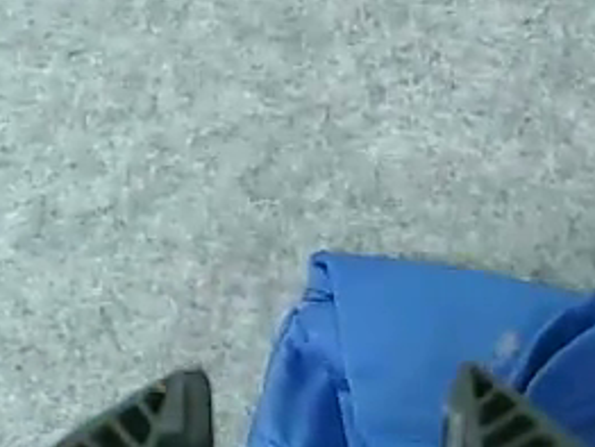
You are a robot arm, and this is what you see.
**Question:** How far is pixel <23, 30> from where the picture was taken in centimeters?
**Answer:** That's 35.5 cm.

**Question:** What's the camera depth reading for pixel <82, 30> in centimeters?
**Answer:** I'd estimate 35.3 cm.

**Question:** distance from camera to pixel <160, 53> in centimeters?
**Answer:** 34.7 cm or so.

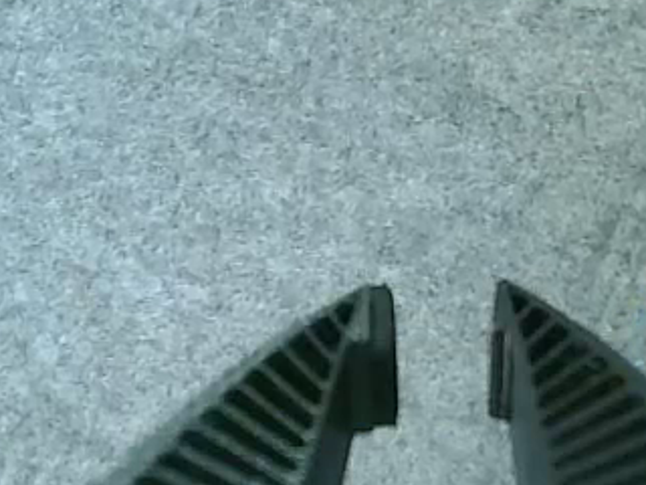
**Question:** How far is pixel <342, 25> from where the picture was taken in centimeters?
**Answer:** That's 33.2 cm.

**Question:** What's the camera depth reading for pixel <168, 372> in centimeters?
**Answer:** I'd estimate 31.7 cm.

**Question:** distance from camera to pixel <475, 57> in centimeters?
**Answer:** 31.4 cm or so.

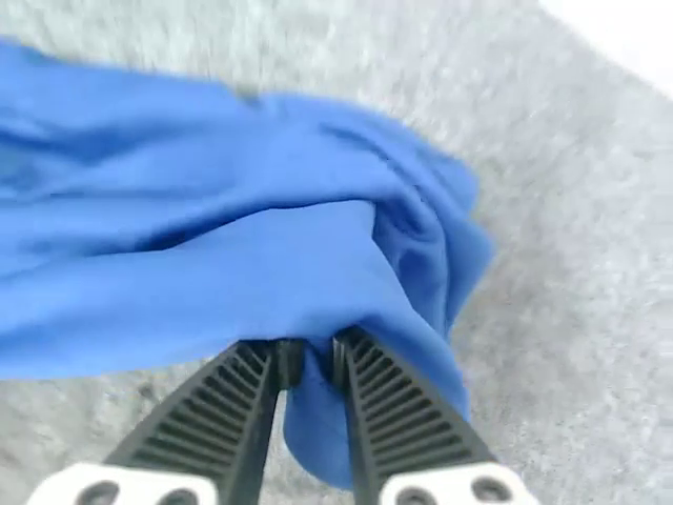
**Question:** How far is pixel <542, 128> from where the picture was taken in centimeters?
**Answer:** That's 25.2 cm.

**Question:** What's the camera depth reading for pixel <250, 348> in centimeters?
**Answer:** I'd estimate 11.6 cm.

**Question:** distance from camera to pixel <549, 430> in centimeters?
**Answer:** 24.7 cm or so.

